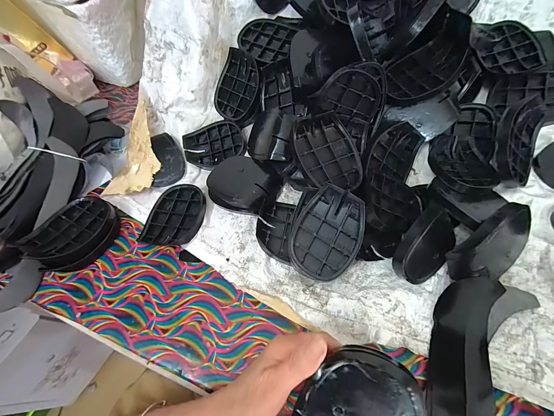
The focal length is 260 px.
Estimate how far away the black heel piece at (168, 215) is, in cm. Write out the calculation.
Edges: (139, 241), (200, 189)
Physical size ≈ 13.7 cm
Apparent size = √((200 − 139)² + (241 − 189)²) = 80 px
Distance from the camera = focal length × physical size ÷ apparent size = 260 × 13.7 ÷ 80 = 44.5 cm
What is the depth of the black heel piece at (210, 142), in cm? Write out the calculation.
Edges: (185, 158), (243, 133)
Physical size ≈ 12.2 cm
Apparent size = √((243 − 185)² + (158 − 133)²) = 63 px
Distance from the camera = focal length × physical size ÷ apparent size = 260 × 12.2 ÷ 63 = 50.3 cm
